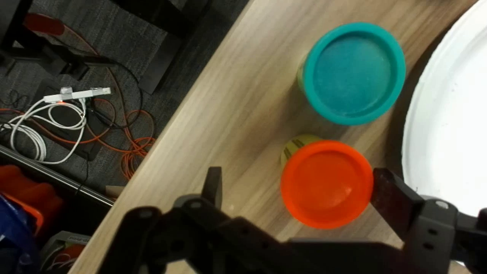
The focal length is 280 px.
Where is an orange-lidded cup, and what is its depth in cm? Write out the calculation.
Location: (327, 185)
Edges: (280, 180), (373, 189)
Apparent size = √((373 - 280)² + (189 - 180)²) = 93 px
True size ≈ 5.1 cm
Depth = focal length · true size / apparent size = 280 · 5.1 / 93 = 15.4 cm
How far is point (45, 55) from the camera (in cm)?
31.0
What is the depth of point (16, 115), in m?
1.297
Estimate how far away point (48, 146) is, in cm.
133.4
